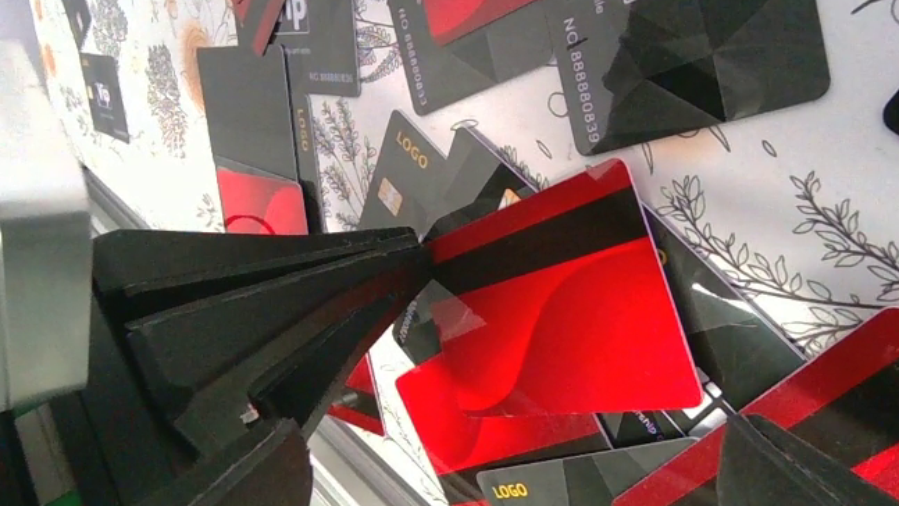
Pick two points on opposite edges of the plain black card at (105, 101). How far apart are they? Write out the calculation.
Real span: about 5.2 cm
Edges: (97, 56), (111, 135)
Apparent span = sqrt((111 - 97)^2 + (135 - 56)^2) = 80 px
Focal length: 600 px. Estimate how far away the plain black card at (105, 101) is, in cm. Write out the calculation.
Depth = focal length * real span / apparent span = 600 * 5.2 / 80 = 39.0 cm
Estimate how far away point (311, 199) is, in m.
0.227
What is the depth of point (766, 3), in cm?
10.0
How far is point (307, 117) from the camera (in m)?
0.214
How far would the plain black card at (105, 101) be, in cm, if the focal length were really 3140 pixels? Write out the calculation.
Depth = focal length * real span / apparent span = 3140 * 5.2 / 80 = 204.1 cm
